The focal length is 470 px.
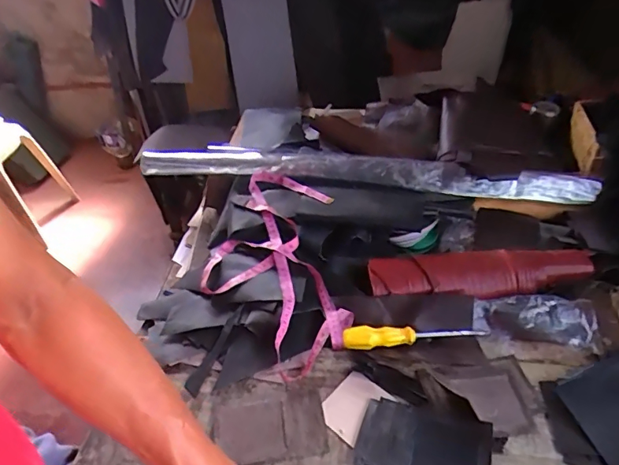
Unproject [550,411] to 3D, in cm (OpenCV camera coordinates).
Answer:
(27.6, 20.5, 53.4)

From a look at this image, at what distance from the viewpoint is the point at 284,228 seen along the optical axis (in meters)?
0.75

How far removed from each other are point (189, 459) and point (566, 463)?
0.40 metres

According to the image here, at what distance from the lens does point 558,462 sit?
50.2 centimetres

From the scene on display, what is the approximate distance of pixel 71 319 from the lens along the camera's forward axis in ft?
1.18

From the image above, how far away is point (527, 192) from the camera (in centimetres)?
81.1

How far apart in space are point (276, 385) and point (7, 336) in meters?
0.32

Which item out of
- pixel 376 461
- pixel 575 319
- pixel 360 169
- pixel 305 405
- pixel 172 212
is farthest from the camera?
pixel 172 212

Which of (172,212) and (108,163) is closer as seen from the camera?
(172,212)

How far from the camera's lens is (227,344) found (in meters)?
0.63

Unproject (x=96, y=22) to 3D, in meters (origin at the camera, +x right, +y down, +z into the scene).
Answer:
(-0.801, -0.789, 1.759)

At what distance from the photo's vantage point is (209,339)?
24.95 inches

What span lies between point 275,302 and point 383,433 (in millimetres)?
218

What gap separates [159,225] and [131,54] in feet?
2.64

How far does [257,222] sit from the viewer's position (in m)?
0.76

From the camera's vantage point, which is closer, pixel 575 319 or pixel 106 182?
pixel 575 319

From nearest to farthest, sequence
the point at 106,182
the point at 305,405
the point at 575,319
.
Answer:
1. the point at 305,405
2. the point at 575,319
3. the point at 106,182

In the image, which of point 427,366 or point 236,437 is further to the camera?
point 427,366

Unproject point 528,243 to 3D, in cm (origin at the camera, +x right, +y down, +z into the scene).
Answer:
(34.8, 1.8, 74.4)

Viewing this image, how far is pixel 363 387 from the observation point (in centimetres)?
57.4

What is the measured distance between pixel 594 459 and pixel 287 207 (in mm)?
518

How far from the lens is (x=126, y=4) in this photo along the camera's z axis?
5.319 ft

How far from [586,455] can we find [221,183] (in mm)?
699
